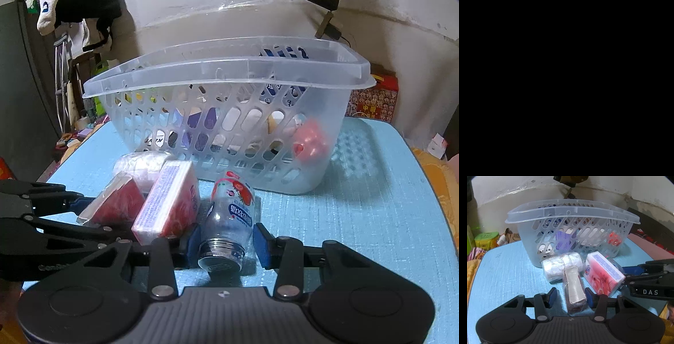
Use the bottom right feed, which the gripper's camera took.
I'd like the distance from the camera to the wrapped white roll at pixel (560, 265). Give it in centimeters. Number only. 16.2
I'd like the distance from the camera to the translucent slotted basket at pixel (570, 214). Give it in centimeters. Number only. 12.3
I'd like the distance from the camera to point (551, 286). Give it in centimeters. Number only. 17.8
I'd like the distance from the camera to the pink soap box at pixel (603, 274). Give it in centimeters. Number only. 14.0
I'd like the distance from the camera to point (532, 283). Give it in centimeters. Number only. 18.1
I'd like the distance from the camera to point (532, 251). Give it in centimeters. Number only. 17.5
